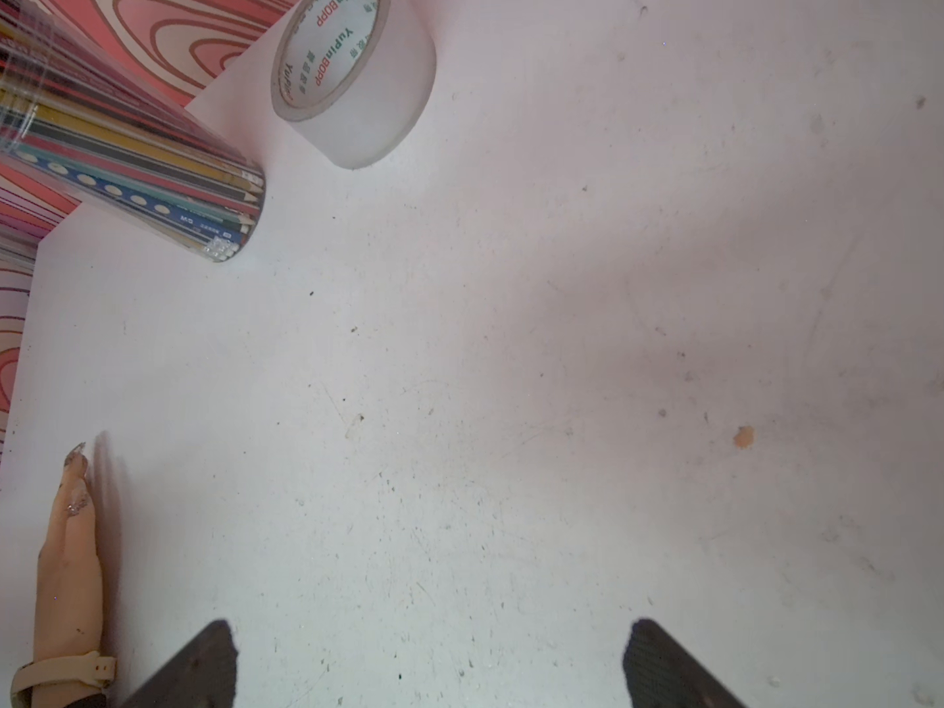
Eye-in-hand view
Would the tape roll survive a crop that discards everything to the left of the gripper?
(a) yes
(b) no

b

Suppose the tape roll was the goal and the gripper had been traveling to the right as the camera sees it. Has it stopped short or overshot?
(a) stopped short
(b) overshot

b

